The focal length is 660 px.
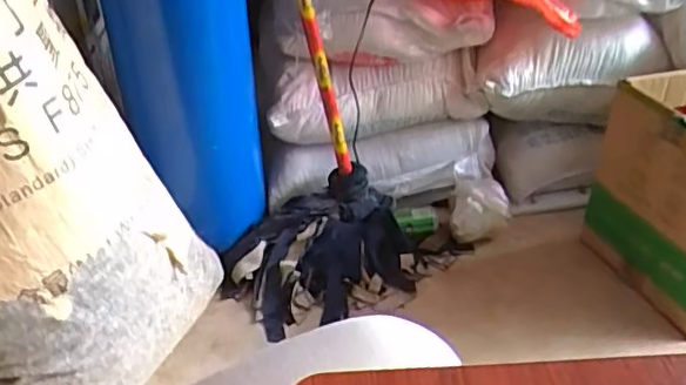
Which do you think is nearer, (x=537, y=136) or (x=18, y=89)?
(x=18, y=89)

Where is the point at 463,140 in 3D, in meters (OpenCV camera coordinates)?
(0.235, -0.102, 1.284)

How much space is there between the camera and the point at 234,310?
114.3 centimetres

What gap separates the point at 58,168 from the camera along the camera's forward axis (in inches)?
29.12

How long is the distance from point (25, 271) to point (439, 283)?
0.687 meters

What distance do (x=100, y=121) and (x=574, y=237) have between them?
864mm

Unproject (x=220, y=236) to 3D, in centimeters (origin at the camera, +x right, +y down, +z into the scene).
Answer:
(-29.5, 10.6, 158.6)

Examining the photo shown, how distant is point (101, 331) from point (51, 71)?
31.9 cm

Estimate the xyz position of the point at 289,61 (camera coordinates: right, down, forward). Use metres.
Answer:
(-0.100, -0.245, 1.232)

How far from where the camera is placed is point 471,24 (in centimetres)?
118.4

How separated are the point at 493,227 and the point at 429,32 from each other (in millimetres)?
378

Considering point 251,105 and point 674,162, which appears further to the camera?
point 251,105

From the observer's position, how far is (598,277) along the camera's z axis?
1163 millimetres

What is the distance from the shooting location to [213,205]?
1554mm

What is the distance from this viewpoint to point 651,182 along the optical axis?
1032 mm

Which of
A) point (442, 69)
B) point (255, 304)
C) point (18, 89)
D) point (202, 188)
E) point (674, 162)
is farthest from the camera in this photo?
point (202, 188)

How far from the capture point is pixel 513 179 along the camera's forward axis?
132.0 centimetres

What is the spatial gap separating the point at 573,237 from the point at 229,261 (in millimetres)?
639

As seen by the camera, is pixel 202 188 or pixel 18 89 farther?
pixel 202 188

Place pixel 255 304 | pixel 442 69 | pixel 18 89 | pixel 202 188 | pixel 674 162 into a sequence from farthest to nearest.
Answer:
pixel 202 188, pixel 442 69, pixel 255 304, pixel 674 162, pixel 18 89

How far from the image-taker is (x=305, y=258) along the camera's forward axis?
3.824 feet

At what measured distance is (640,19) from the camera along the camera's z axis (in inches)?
49.34

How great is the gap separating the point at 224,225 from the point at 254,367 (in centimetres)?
118.3
